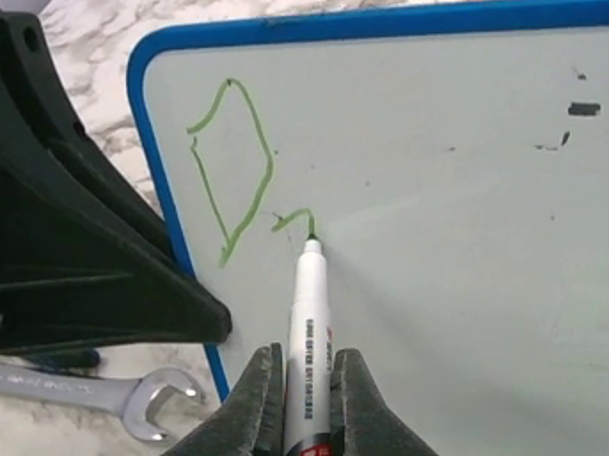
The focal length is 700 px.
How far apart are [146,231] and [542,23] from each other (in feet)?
0.474

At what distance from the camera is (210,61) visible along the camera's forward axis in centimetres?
18.6

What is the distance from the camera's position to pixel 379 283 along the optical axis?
0.188 meters

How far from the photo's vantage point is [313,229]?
19.3cm

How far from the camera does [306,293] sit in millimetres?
168

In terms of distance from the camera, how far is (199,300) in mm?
226

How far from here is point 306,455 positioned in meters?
0.108

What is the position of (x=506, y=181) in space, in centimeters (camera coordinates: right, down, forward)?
(4.5, -1.0, 15.4)

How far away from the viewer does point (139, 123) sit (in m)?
0.210

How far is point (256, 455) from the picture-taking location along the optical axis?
8.9 cm

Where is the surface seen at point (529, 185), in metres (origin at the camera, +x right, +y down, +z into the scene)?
(0.049, -0.009, 0.151)

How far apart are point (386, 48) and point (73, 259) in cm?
12.3

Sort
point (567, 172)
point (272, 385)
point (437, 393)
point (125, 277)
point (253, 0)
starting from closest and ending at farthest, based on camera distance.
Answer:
point (272, 385)
point (567, 172)
point (437, 393)
point (125, 277)
point (253, 0)

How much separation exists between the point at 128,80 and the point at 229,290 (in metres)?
0.070

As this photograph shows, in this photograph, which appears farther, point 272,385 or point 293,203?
point 293,203

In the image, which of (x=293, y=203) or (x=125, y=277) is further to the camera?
(x=125, y=277)

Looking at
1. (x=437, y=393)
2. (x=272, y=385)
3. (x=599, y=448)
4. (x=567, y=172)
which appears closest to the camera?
(x=272, y=385)

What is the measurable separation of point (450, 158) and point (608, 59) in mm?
41

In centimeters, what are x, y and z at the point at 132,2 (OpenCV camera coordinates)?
(-16.5, -21.6, 69.5)

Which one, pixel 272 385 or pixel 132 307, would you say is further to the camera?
pixel 132 307

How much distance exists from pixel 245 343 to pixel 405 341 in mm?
63

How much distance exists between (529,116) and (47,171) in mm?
143

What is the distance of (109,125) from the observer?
0.576 metres
